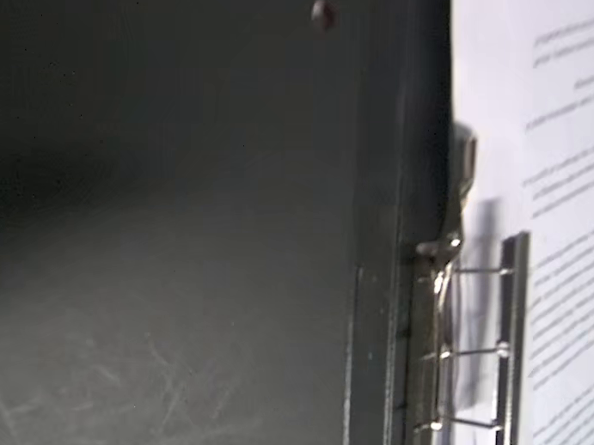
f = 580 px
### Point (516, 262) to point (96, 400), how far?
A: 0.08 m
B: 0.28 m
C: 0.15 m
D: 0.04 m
C

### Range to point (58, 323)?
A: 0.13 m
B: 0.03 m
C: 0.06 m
A

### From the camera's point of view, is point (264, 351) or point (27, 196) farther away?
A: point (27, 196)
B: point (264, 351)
B

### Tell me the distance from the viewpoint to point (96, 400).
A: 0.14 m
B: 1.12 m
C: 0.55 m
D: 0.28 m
A

